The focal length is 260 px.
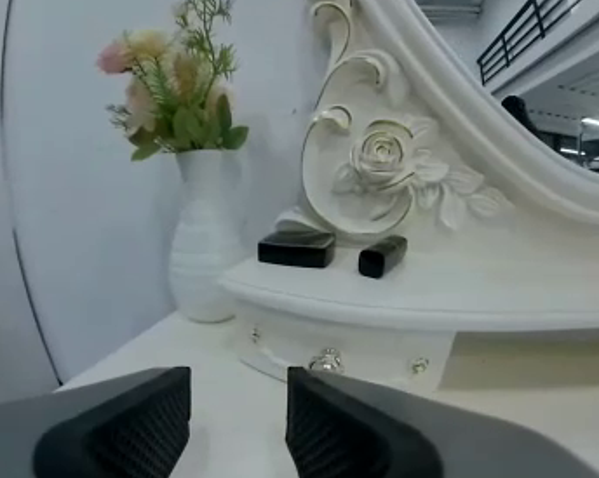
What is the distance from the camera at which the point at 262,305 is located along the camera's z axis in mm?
187

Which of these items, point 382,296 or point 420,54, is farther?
point 420,54

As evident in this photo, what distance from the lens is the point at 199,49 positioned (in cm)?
18.2

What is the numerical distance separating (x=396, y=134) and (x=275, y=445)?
0.270 meters

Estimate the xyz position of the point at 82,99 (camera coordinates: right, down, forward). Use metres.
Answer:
(-0.444, -0.306, 0.398)

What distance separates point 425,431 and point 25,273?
117.9cm

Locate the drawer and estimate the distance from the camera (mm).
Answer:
[368,353], 179 mm

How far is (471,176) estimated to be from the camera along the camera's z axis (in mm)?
243

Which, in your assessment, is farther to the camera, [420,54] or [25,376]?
[25,376]

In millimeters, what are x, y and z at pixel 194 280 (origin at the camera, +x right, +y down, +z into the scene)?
(-117, 48, 277)

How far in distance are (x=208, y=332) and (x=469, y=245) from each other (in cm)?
29.1

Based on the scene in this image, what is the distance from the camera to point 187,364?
220 mm

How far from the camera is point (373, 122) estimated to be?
0.249m

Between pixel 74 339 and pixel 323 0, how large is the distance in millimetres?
1018

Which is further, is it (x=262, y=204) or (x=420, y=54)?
(x=262, y=204)

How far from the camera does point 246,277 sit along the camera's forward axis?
0.208m

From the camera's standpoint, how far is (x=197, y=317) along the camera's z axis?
0.289 m

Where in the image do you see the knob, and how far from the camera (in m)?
[326,364], 0.186 m

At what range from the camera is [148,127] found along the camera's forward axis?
21.9 centimetres
